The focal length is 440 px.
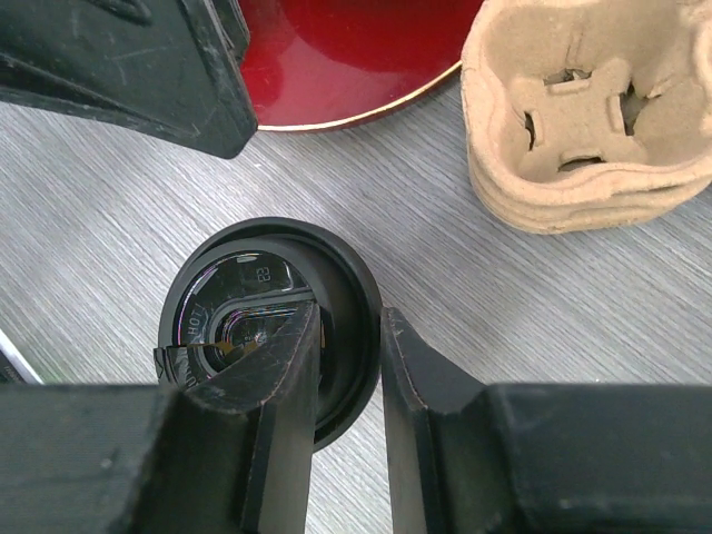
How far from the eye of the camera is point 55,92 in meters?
0.084

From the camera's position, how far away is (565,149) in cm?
21.5

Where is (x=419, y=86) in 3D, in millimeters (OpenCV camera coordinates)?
(37, -108, 261)

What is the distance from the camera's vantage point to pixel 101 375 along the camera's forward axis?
30.0 centimetres

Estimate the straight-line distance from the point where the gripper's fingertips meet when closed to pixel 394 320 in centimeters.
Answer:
2.8

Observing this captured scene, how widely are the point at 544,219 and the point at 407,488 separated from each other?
0.486 ft

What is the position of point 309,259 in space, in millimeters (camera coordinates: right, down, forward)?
(-16, -2, 147)

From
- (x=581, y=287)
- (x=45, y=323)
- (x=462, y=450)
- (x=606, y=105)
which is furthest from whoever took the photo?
(x=45, y=323)

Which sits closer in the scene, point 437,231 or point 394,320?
point 394,320

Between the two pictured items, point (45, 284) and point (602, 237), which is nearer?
point (602, 237)

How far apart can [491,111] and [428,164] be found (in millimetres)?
82

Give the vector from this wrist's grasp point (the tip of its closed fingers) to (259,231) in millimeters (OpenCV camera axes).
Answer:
(-35, -31, 20)

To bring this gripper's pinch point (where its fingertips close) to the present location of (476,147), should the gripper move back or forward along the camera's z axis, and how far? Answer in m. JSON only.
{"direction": "forward", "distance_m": 0.035}

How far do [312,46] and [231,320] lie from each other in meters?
0.212

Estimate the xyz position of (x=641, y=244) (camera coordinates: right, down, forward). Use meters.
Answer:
(0.156, -0.012, 0.237)

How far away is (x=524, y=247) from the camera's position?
0.818 ft

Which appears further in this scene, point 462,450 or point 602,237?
point 602,237

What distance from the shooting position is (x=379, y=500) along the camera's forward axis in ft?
0.828

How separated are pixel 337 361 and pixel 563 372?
158 millimetres

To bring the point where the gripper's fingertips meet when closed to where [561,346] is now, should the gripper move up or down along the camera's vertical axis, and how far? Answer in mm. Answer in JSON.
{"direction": "down", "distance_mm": 26}

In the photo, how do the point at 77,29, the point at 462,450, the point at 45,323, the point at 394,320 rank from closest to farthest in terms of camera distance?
the point at 462,450, the point at 77,29, the point at 394,320, the point at 45,323

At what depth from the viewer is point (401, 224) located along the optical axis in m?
0.266

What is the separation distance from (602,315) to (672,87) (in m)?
0.116

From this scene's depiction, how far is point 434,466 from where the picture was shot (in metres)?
0.057

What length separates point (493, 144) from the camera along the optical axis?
0.607 ft

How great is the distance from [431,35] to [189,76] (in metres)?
0.218

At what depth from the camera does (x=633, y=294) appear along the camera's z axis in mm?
235
